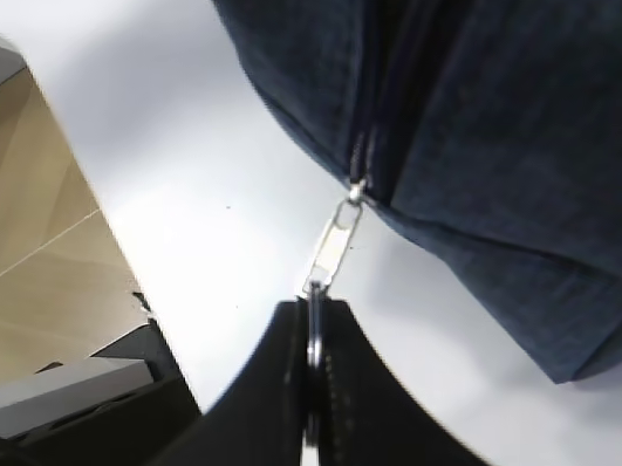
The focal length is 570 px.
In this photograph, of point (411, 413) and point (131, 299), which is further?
point (131, 299)

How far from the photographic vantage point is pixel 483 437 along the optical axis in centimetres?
17.9

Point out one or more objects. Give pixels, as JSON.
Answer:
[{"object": "zipper", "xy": [335, 241]}]

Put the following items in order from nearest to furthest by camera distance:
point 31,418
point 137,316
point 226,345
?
point 226,345 < point 31,418 < point 137,316

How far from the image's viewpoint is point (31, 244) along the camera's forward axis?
1.15 meters

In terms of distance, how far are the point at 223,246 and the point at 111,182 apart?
0.06m

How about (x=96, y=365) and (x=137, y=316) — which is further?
(x=137, y=316)

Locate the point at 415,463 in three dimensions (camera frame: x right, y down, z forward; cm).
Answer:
(1.2, 2.6, 6.6)

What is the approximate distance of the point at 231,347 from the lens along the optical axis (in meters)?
0.20

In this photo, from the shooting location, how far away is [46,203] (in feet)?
3.83

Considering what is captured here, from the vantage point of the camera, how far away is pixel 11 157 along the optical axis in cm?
122.5

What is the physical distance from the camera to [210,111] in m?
0.23

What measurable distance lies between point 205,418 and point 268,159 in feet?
0.50

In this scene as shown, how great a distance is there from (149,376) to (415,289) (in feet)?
2.35

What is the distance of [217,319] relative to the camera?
0.680 ft

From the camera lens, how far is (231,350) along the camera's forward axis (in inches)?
8.00

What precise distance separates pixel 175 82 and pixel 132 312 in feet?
2.92

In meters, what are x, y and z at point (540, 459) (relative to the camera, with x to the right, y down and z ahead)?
(0.068, 0.067, 0.174)
